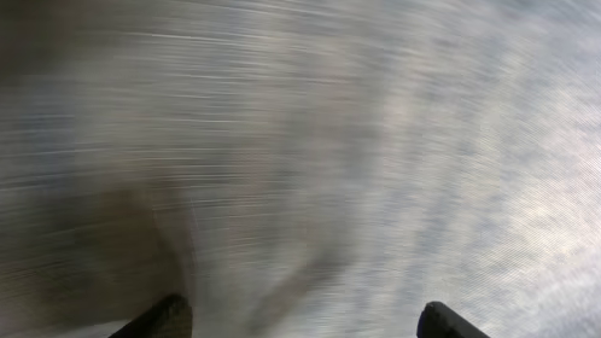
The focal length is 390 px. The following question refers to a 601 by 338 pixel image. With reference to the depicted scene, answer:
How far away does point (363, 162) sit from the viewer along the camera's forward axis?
11.9 cm

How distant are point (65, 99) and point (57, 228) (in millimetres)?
33

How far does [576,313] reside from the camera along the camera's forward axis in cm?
21.3

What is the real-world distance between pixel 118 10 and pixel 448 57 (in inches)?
3.35

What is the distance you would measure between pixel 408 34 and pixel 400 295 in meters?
0.101

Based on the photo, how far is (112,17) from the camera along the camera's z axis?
0.269 ft

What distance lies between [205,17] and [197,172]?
38 millimetres

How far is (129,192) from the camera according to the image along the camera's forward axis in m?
0.099

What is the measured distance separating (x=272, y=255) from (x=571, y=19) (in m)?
0.118

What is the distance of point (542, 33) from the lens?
0.388ft

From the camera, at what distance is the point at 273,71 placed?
0.322 ft

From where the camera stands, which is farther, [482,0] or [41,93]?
[482,0]

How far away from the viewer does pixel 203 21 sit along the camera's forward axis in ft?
0.288

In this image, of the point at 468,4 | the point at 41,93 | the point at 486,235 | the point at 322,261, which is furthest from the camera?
the point at 486,235

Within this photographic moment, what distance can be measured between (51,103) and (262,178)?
53 millimetres

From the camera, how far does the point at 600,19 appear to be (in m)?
0.123

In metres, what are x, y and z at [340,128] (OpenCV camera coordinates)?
(0.012, -0.011, 0.112)

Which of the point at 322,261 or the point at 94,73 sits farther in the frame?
the point at 322,261

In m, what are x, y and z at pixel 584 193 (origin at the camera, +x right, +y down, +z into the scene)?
(0.121, 0.011, 0.163)

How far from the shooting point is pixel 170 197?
0.103 meters

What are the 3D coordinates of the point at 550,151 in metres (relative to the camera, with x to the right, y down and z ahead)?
(0.094, -0.007, 0.144)

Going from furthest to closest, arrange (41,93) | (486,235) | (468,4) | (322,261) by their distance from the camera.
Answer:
(486,235) > (322,261) > (468,4) > (41,93)
